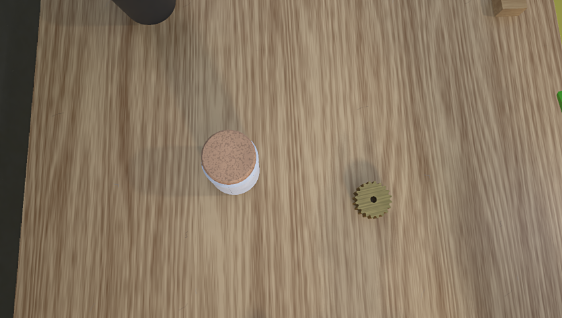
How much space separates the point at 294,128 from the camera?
1.724 feet

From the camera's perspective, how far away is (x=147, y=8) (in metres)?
0.49

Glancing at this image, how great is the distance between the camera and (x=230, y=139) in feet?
1.39

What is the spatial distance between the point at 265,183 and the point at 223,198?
0.182 ft

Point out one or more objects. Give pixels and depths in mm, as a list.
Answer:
- jar (230, 161): 418 mm
- gear (377, 197): 494 mm

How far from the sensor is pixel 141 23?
54.3 centimetres

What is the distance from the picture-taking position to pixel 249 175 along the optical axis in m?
0.43

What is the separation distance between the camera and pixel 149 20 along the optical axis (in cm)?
53.2

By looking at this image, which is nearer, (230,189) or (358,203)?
(230,189)

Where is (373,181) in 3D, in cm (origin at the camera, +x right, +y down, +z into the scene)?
(11.5, 2.8, 50.1)

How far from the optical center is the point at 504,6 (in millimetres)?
549

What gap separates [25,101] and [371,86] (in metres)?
0.54

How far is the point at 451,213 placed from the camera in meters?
0.51

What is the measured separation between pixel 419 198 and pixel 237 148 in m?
0.25

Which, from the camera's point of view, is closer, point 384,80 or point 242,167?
point 242,167

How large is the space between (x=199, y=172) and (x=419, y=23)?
1.195 feet

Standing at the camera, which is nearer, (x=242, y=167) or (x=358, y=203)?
(x=242, y=167)

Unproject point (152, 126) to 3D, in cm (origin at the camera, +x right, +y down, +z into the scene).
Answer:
(-16.6, -4.1, 51.9)
